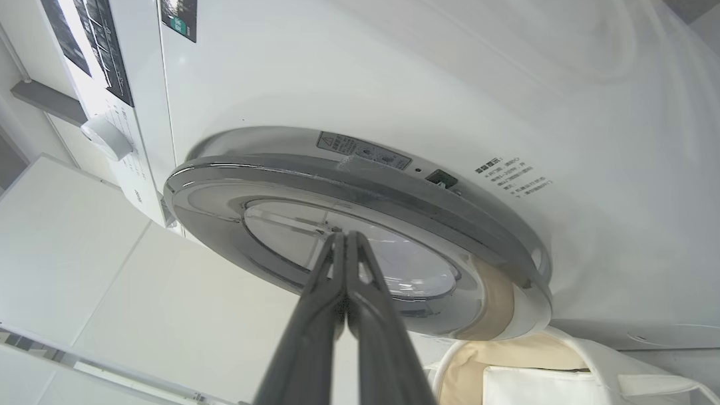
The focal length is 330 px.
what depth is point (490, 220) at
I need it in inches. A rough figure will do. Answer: Around 11 in.
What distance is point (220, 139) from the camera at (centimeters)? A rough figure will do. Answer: I'd estimate 32 cm.
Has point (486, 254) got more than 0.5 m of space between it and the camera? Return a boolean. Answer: false
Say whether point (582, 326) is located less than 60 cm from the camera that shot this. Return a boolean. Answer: true
